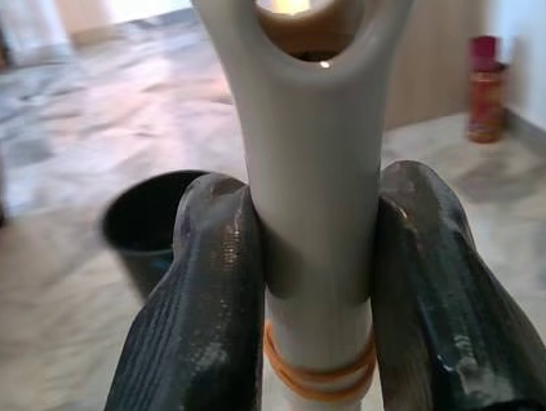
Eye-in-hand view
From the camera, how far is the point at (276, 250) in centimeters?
Approx. 8.7 cm
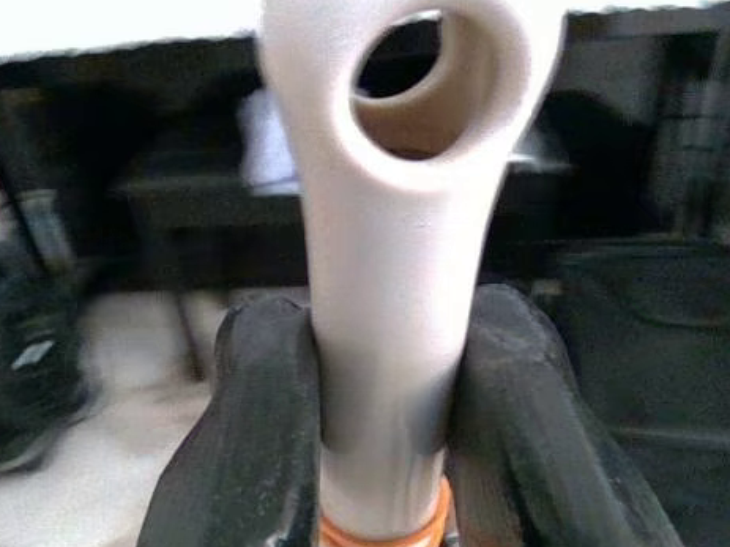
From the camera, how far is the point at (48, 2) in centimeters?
Approx. 97.5 cm
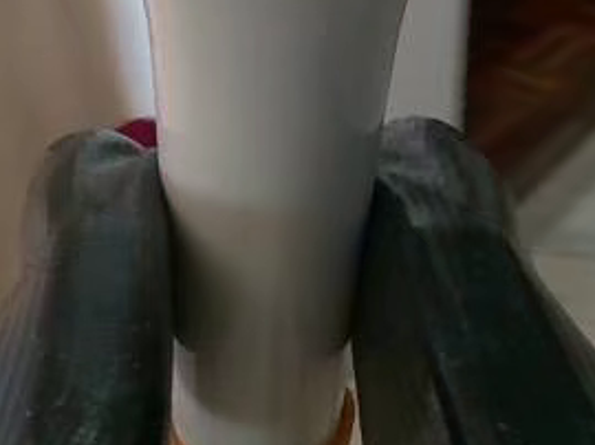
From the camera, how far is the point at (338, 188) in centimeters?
Approx. 8.1 cm
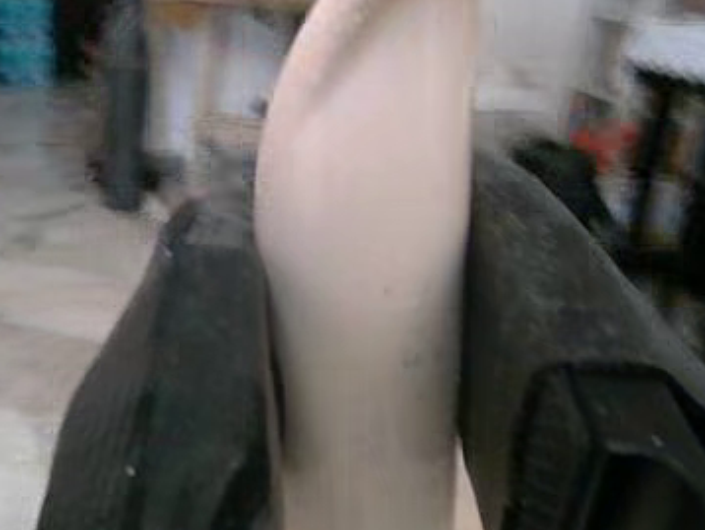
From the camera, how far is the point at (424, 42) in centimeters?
Approx. 7.1 cm
